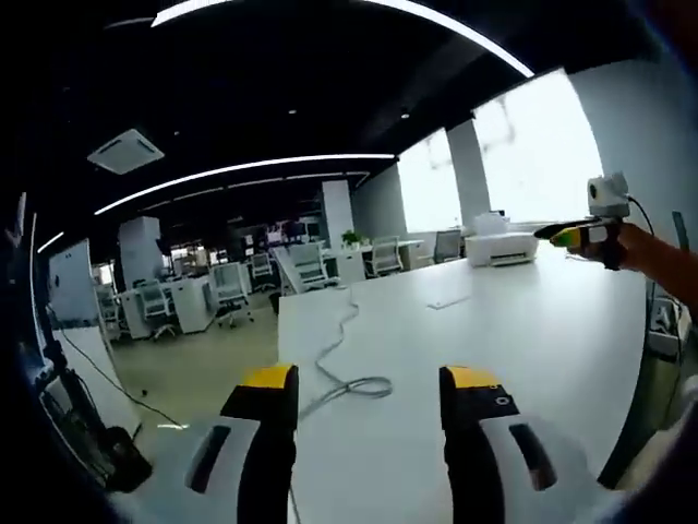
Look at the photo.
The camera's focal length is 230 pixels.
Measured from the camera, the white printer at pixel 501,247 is 109.3 cm away.
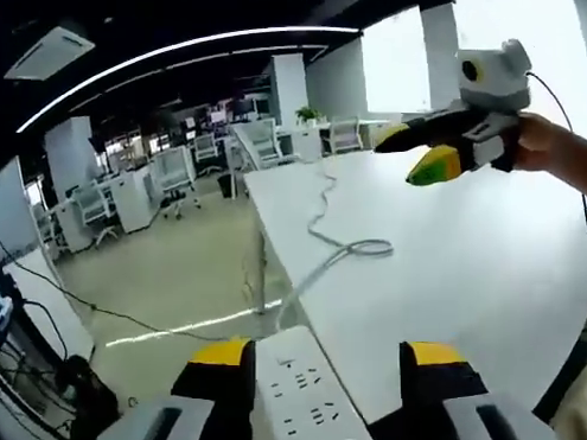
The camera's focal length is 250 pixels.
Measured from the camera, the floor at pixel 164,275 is 184.7 cm away.
